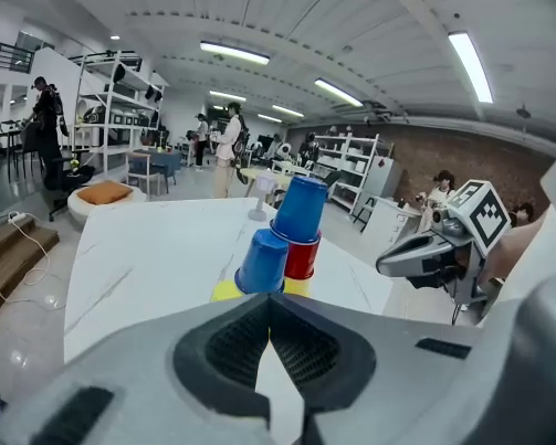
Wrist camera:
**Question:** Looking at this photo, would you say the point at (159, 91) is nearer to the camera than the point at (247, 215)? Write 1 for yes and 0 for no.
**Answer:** 0

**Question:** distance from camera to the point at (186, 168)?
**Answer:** 13.4 ft

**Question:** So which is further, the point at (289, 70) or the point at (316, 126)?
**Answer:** The point at (316, 126)

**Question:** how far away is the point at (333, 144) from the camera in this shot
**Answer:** 16.6 ft

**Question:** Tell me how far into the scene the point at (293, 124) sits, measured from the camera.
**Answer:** 17.9 ft

